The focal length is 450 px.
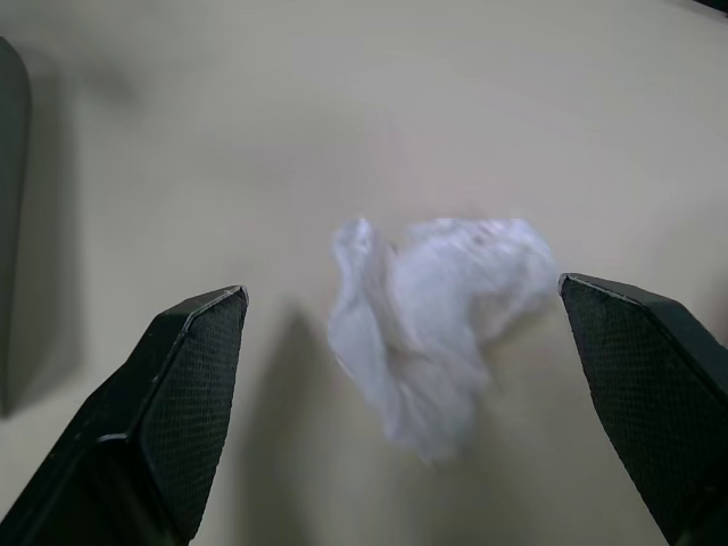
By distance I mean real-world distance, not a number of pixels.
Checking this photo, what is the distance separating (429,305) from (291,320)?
0.132 feet

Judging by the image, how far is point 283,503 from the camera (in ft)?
0.308

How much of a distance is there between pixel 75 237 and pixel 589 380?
15.1cm

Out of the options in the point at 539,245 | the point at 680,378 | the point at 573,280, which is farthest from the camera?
the point at 539,245

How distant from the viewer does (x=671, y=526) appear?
0.065 meters

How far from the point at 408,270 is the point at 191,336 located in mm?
54

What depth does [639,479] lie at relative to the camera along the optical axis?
0.072 meters

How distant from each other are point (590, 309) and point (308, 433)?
6.6cm

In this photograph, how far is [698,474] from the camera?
59 mm

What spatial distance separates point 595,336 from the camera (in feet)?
0.279

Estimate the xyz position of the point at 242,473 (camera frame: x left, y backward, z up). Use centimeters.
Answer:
(2.6, -9.7, -4.3)

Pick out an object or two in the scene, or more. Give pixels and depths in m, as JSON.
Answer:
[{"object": "crumpled white tissue wad", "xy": [438, 320], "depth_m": 0.102}]

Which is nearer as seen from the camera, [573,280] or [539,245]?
[573,280]

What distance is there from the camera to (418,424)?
102 mm

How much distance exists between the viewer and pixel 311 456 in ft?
0.329

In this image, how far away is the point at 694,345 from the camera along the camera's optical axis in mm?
63

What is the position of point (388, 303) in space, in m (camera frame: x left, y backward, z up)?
(-0.006, -0.105, -0.007)
